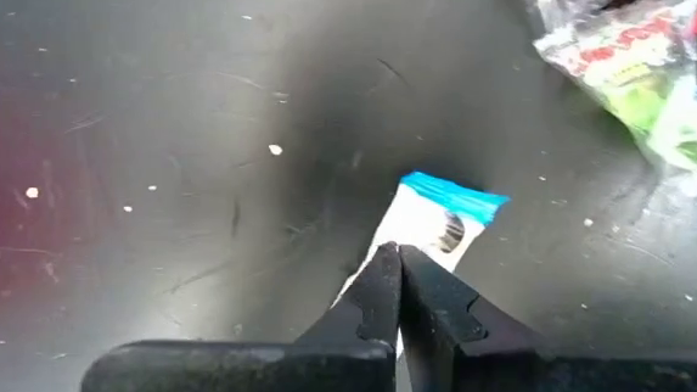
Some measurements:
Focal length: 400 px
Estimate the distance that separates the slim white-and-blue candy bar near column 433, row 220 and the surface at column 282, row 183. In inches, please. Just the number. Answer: 2.0
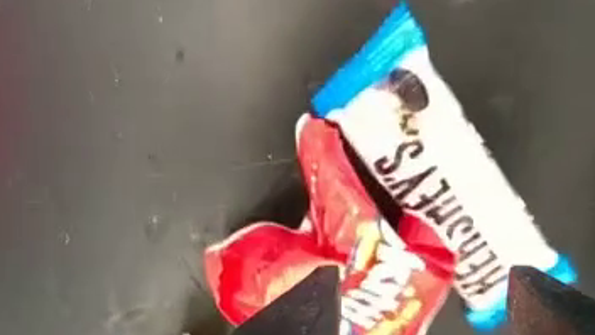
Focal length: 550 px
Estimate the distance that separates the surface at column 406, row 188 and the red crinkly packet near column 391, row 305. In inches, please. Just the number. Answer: 1.3
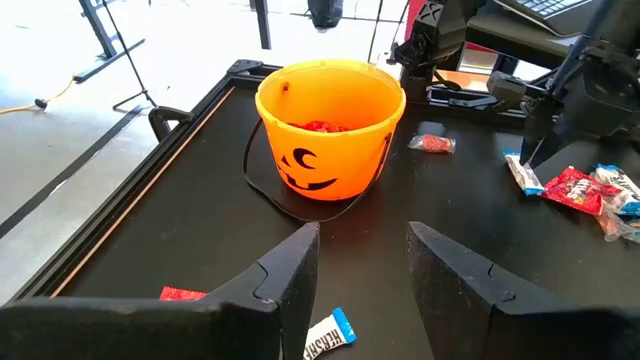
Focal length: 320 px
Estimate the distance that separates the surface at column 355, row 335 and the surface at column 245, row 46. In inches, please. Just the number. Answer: 112.1
